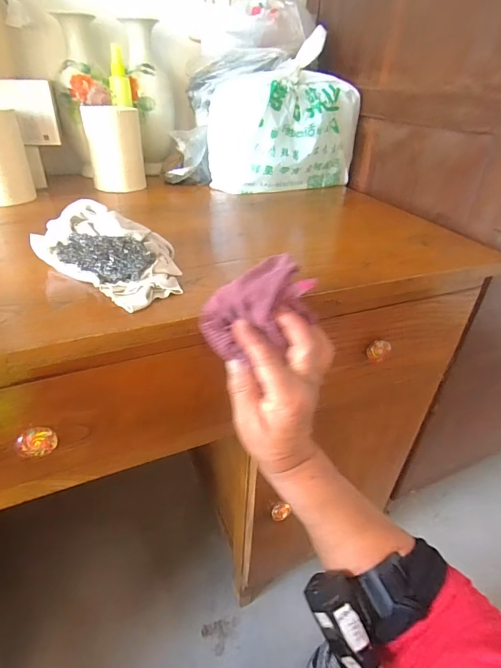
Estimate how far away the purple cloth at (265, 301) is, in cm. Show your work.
Edges: (209, 346), (315, 280)
Actual size ≈ 10.9 cm
Apparent size = sqrt((315 - 209)^2 + (346 - 280)^2) = 125 px
Focal length ≈ 380 px
Distance = focal length * actual size / apparent size = 380 * 10.9 / 125 = 33.1 cm
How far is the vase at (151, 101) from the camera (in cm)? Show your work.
Edges: (131, 16), (159, 172)
Actual size ≈ 29.5 cm
Apparent size = sqrt((159 - 131)^2 + (172 - 16)^2) = 158 px
Distance = focal length * actual size / apparent size = 380 * 29.5 / 158 = 70.9 cm
